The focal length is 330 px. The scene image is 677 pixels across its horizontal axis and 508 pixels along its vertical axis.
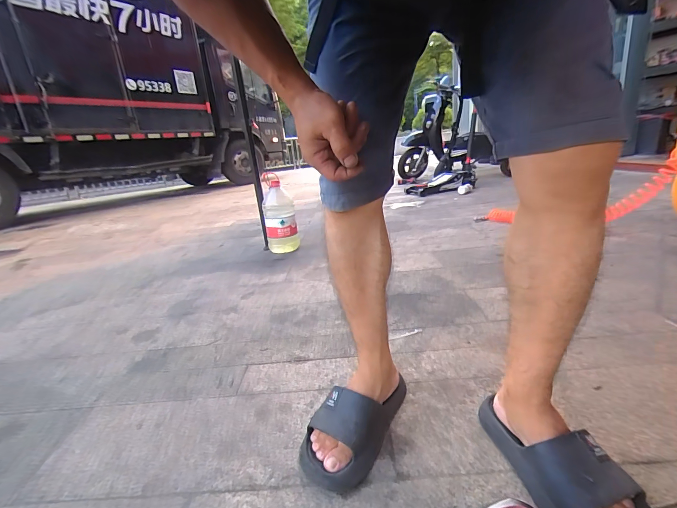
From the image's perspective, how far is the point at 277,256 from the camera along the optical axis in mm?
1579

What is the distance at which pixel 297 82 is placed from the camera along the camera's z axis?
1.287 feet

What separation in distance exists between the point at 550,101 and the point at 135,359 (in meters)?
0.96

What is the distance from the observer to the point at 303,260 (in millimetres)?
1435

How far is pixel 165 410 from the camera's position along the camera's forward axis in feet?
2.11

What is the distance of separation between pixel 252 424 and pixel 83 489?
25.3cm

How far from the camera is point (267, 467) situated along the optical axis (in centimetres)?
51.5

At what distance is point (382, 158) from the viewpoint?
18.60 inches

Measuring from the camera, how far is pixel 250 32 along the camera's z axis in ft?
1.23

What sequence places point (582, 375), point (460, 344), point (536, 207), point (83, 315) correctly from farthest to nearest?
point (83, 315) > point (460, 344) > point (582, 375) > point (536, 207)

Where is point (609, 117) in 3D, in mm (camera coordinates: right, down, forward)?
(271, -137, 333)

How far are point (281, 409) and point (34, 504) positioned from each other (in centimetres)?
36.8

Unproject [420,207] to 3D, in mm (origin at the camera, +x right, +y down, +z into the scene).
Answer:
(536, -307, 2179)

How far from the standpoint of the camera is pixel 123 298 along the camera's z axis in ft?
3.81

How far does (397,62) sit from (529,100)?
17.9 cm

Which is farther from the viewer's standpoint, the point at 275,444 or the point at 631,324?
the point at 631,324

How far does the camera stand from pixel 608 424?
1.755ft

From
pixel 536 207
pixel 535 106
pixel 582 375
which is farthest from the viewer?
pixel 582 375

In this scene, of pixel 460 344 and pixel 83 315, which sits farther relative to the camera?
pixel 83 315

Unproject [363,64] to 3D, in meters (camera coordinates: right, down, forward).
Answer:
(0.033, -0.245, 0.432)

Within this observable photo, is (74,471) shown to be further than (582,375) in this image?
No

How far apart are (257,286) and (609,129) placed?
1.08m

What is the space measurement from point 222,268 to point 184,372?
0.75m
